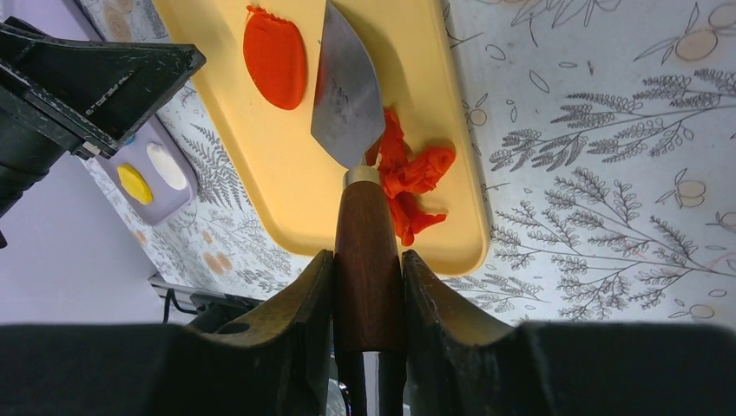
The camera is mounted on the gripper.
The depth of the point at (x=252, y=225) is 40 centimetres.
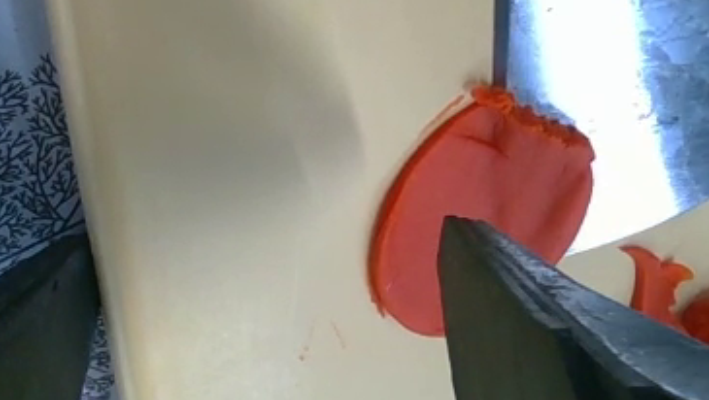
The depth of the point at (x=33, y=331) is 11 centimetres.
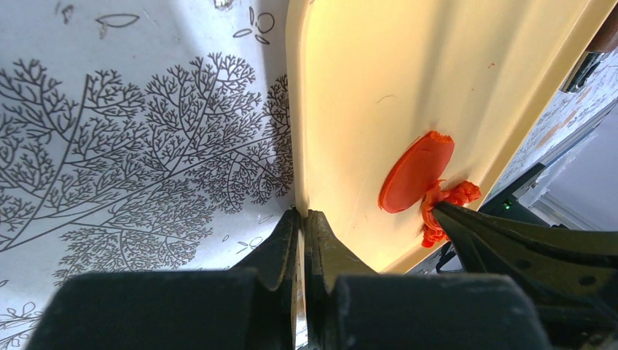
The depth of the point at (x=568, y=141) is 49 centimetres.
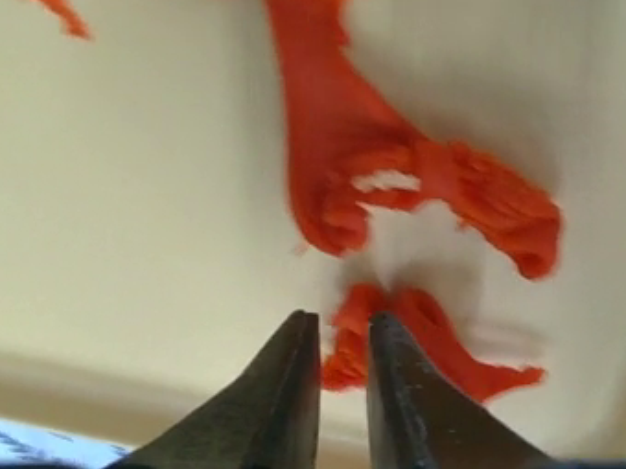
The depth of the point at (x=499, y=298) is 20 centimetres.
